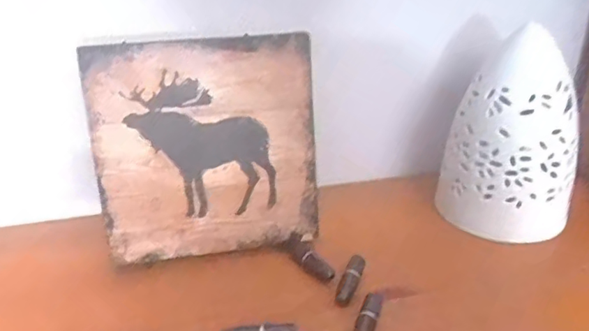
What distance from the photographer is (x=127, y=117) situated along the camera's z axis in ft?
1.99

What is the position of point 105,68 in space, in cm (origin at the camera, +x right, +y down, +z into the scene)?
(-20.3, -10.4, 58.8)

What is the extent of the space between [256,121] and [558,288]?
47.8 cm

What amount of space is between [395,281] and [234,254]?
0.906ft

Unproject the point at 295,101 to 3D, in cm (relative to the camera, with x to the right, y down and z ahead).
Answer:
(0.1, -7.6, 65.5)

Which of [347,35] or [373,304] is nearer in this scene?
[373,304]

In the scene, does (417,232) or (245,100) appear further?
(417,232)

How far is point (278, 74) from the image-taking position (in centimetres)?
63.4

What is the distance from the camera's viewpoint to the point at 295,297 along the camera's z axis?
2.216 ft

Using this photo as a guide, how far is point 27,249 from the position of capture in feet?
2.12

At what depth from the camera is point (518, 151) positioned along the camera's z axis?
0.67 m

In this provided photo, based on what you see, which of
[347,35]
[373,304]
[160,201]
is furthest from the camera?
[347,35]

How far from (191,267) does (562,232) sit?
0.49m

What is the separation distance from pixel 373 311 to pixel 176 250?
0.25m

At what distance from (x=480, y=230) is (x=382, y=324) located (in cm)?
25.4

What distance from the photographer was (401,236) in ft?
2.62

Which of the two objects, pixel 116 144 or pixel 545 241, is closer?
pixel 116 144

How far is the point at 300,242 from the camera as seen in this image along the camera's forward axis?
0.70 metres

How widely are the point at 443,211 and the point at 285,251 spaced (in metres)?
0.25

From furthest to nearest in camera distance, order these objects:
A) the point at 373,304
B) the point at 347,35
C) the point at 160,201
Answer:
the point at 347,35 > the point at 160,201 > the point at 373,304

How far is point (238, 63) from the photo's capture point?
24.55 inches

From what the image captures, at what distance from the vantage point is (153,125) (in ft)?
2.02

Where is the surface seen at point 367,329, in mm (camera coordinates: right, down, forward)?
(74, 167, 555)
